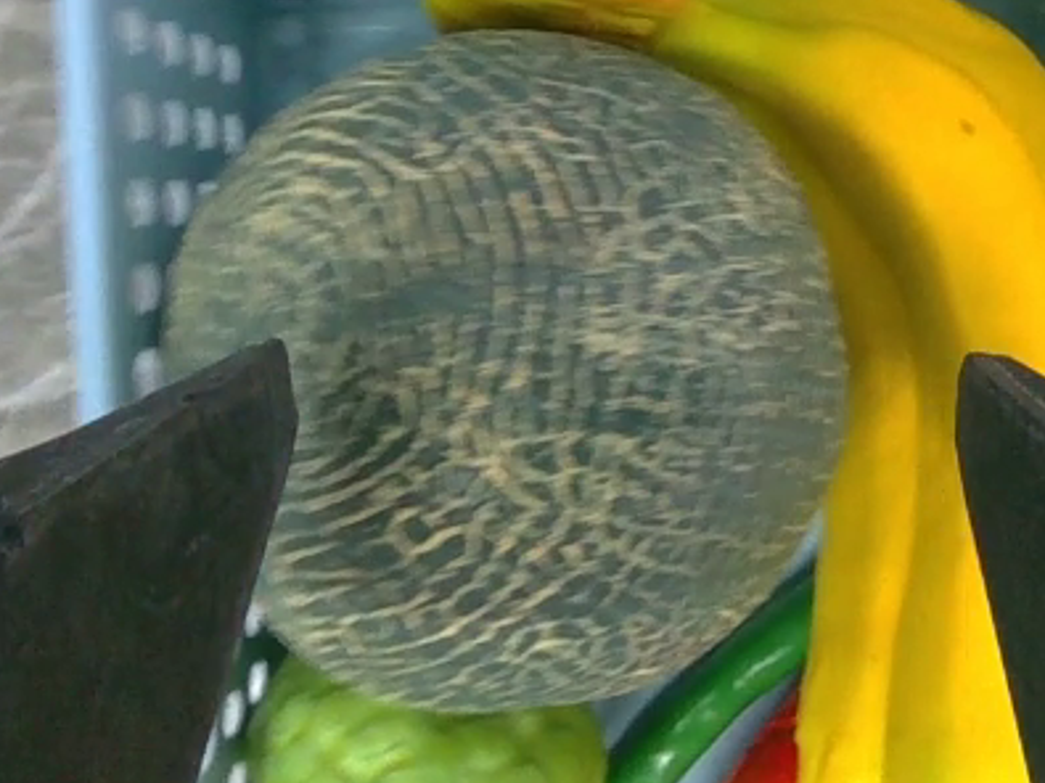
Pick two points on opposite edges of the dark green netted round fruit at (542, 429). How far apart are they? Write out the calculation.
Physical size: about 10.4 cm
Edges: (402, 57), (639, 686)
Size in pixels = sqrt((639 - 402)^2 + (686 - 57)^2) = 672 px
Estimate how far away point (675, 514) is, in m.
0.160
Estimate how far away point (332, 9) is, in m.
0.262
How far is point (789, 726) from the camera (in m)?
0.253
